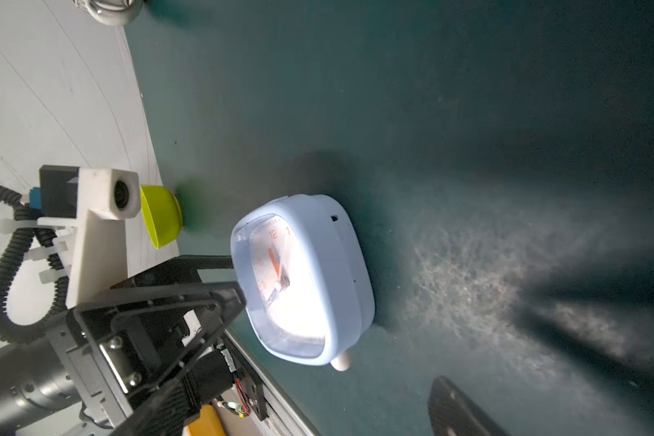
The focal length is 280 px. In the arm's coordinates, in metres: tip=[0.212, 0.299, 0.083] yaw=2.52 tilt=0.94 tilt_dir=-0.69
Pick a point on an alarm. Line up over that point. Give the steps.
Alarm: pixel (331, 299)
Spot straight below the gripper: (425, 313)
Offset right in the image ≈ -0.032 m
Offset up in the image ≈ 0.004 m
Image right, in the arm's axes = (cos(yaw), sin(yaw)) = (cos(2.52), sin(2.52)) = (-0.813, 0.582)
Image up, in the arm's axes = (-sin(yaw), cos(yaw)) = (-0.582, -0.813)
Move = offset right · image right + offset up · image up = -0.032 · (-0.813, 0.582) + 0.004 · (-0.582, -0.813) = (0.024, -0.022) m
Goal = tip + move = (0.212, 0.299) + (0.024, -0.022) = (0.236, 0.277) m
Distance to move = √(0.024² + (-0.022)²) = 0.033 m
Lined up to begin with (within 0.02 m)? 0.033 ≥ 0.02, so no
